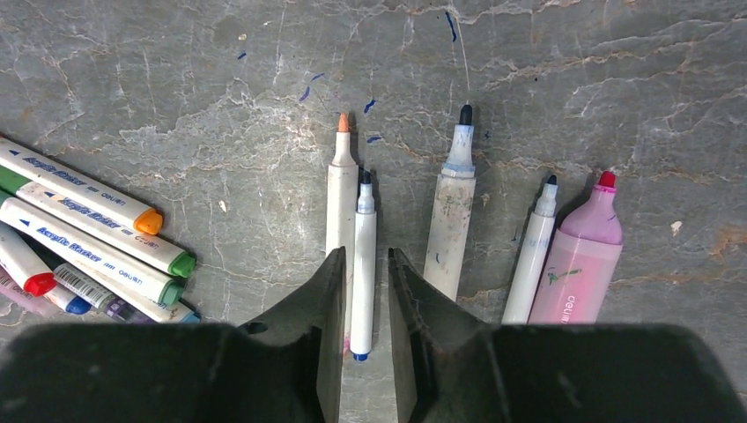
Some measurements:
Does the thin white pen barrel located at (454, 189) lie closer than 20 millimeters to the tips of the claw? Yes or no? no
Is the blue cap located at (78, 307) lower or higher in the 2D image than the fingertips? lower
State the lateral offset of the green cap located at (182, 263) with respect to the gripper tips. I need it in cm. left by 8.8 centimeters
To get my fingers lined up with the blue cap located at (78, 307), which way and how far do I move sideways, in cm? left by 15.3 centimeters
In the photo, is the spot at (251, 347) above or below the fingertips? below
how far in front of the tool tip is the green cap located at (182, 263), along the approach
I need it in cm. 1.4 centimeters
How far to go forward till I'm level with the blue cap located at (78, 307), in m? 0.005 meters
